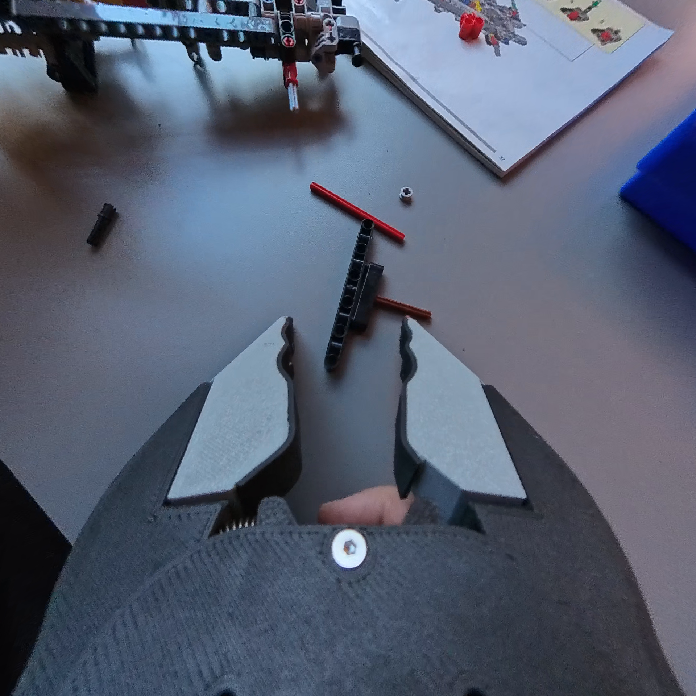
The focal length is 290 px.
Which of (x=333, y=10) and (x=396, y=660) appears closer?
(x=396, y=660)

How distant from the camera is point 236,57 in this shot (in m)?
0.194

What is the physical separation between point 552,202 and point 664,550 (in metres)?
0.195

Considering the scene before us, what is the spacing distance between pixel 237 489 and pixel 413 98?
9.73 inches

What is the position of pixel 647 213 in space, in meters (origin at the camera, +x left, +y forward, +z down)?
(-0.189, 0.185, -0.085)

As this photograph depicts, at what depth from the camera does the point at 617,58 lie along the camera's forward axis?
0.704 ft

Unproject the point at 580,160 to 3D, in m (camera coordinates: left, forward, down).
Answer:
(-0.155, 0.195, -0.125)

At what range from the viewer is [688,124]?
0.453 feet

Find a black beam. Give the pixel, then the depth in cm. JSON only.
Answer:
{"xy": [348, 301], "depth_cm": 15.4}

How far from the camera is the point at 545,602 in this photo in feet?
0.144

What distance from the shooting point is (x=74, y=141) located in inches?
6.67

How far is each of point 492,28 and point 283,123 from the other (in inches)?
6.90

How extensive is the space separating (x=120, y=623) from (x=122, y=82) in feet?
0.889

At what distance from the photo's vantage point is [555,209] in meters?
0.184

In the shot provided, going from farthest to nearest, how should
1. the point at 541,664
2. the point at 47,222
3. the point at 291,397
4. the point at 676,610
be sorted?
1. the point at 47,222
2. the point at 676,610
3. the point at 291,397
4. the point at 541,664

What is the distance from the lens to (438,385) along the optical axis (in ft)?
0.303

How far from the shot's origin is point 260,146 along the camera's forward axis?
0.587 feet

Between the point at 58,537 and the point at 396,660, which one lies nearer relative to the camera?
the point at 396,660
